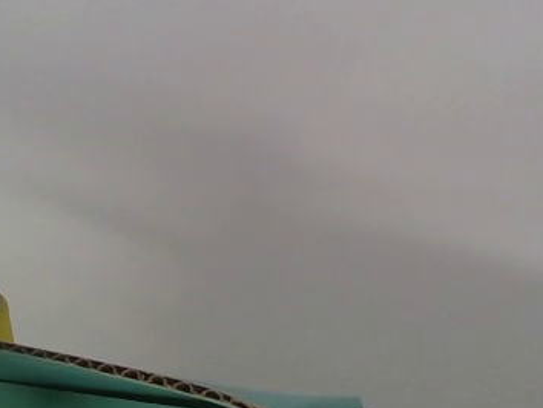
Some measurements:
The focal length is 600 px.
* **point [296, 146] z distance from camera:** 30.3 cm
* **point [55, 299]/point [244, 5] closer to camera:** point [55, 299]
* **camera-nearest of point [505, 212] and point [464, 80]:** point [505, 212]
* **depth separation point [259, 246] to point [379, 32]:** 6.1 cm
